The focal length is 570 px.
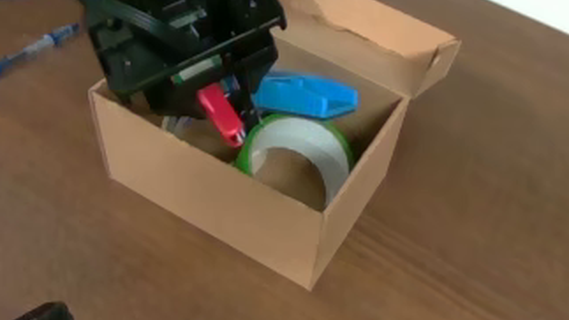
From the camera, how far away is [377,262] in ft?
1.494

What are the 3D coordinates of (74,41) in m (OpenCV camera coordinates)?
(-0.208, -0.121, 0.598)

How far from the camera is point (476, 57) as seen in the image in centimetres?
62.5

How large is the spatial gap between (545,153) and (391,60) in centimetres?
18.0

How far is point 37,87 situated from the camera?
1.821ft

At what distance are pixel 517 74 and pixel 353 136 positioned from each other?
0.806 feet

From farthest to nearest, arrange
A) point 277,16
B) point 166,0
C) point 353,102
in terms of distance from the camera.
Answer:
point 353,102, point 277,16, point 166,0

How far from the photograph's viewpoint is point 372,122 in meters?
0.466

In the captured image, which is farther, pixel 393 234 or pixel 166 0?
pixel 393 234

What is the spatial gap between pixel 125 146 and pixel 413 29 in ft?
0.946

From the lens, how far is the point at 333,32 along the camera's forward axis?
54.8 cm

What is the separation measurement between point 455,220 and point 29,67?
1.386ft

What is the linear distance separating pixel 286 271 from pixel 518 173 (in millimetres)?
245

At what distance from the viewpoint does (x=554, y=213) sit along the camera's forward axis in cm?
49.3

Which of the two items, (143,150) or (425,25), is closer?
(143,150)

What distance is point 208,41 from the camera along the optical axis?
316mm

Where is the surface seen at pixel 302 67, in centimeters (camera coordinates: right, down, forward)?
(1.6, -7.7, 47.2)

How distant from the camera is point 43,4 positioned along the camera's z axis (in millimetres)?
631

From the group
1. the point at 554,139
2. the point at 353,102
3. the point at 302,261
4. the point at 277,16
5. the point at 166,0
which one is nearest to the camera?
the point at 166,0

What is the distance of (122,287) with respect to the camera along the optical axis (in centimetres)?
43.6

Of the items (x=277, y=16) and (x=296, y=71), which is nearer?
(x=277, y=16)

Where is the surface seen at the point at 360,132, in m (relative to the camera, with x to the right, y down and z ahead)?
(0.065, -0.023, 0.482)

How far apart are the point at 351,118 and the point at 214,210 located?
136 mm
